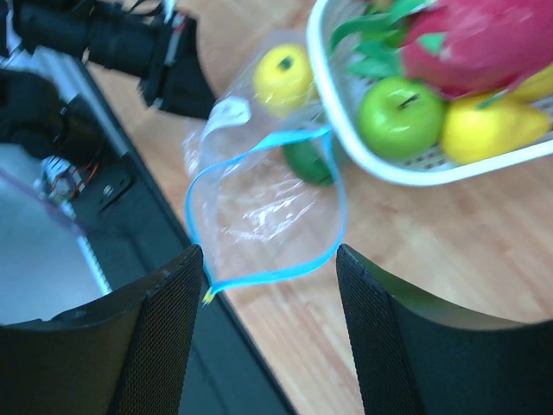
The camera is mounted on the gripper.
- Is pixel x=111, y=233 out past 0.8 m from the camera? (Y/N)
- N
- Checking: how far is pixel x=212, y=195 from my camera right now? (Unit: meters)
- Somewhere near 0.422 m.
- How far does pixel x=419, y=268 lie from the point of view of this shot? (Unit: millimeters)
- Maybe 333 mm.
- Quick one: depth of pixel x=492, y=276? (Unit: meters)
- Depth: 0.311 m.
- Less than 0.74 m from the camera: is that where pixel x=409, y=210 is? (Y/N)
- Y
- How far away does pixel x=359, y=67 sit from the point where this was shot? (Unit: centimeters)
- Pixel x=359, y=67 sits about 33.8 cm away.
